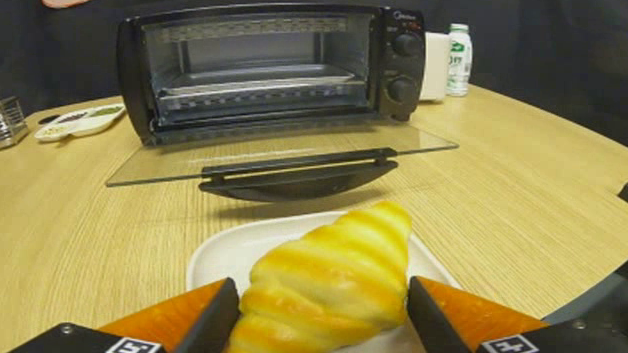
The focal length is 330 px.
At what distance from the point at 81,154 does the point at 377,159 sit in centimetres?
40.1

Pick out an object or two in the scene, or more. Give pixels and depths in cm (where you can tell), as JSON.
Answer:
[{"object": "toaster oven", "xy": [270, 66], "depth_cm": 52.9}, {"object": "little dish", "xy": [80, 121], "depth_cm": 48.7}, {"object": "small wire holder", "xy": [2, 121]}, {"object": "bench", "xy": [36, 221]}, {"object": "bottle", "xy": [459, 59], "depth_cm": 59.0}, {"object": "white plate", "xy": [221, 256], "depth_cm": 20.8}]

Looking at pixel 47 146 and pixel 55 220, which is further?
pixel 47 146

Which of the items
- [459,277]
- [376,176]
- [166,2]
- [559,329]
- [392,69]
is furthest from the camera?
[166,2]

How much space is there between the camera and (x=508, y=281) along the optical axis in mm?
182

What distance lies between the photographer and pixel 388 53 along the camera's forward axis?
1.199 feet

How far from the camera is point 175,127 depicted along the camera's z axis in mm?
370

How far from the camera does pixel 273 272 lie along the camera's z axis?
0.439 ft

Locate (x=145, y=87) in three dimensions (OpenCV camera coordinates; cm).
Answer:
(-19.5, -11.7, 32.9)

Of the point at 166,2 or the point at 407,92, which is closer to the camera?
the point at 407,92

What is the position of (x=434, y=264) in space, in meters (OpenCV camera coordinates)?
(0.075, 0.063, 0.188)

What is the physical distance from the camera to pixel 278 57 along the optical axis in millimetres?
526

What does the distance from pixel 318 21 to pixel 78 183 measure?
363 millimetres

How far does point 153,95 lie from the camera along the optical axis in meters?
0.342

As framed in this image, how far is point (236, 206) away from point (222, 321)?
0.157 metres

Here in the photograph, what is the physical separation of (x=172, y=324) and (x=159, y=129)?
1.048 ft

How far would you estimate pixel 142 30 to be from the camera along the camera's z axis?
28.9 cm

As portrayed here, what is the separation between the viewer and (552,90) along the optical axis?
0.911 meters
